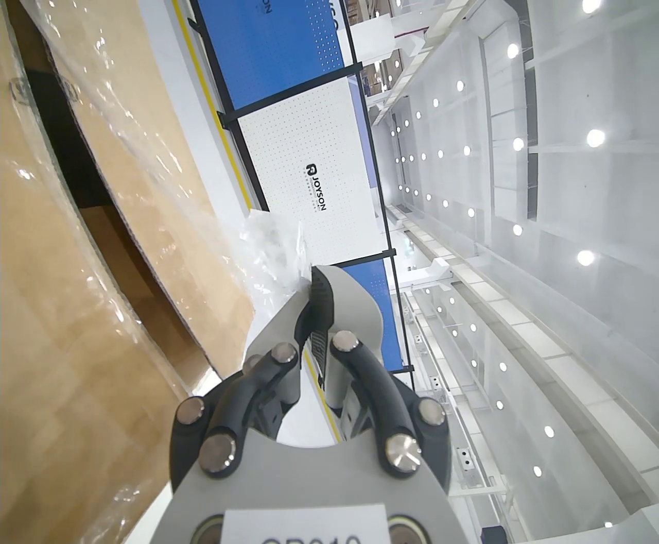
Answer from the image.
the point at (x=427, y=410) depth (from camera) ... 0.068m
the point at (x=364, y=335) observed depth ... 0.088m
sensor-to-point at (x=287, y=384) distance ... 0.081m
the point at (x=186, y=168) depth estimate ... 0.177m
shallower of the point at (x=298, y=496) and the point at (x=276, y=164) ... the point at (x=298, y=496)
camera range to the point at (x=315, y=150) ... 2.058m
